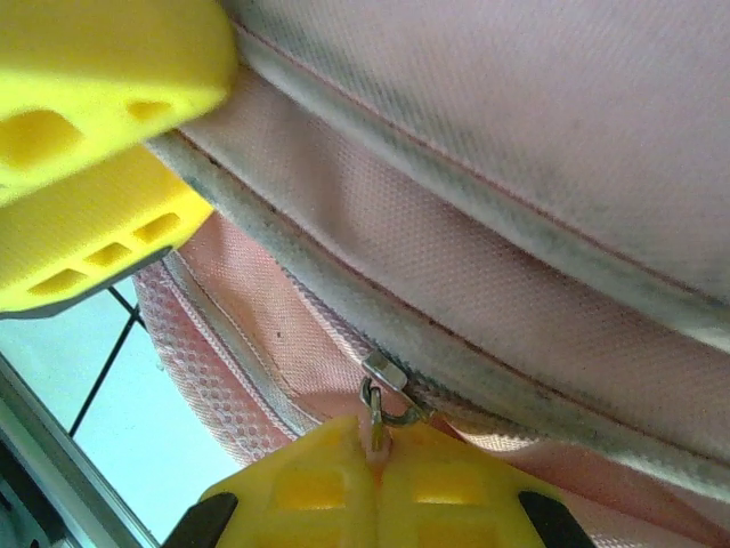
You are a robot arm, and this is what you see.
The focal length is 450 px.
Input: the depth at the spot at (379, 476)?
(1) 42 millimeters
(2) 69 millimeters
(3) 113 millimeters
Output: 2
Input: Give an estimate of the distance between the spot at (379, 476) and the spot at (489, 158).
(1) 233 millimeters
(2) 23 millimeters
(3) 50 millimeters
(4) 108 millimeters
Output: 3
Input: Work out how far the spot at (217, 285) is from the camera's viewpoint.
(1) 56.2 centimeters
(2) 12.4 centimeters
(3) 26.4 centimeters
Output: 2
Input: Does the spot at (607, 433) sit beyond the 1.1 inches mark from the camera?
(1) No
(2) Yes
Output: 2
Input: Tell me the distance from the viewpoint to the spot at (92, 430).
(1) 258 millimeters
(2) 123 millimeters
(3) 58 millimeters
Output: 1
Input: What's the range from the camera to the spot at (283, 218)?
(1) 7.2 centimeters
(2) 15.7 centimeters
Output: 1
